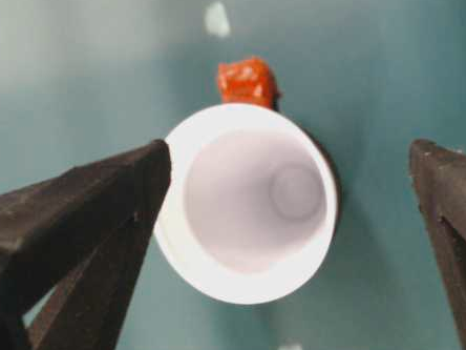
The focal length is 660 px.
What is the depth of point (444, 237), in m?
0.108
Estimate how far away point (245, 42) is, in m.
0.353
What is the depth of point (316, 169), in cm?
34.1
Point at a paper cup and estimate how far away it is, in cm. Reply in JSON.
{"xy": [245, 227], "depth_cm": 32.0}
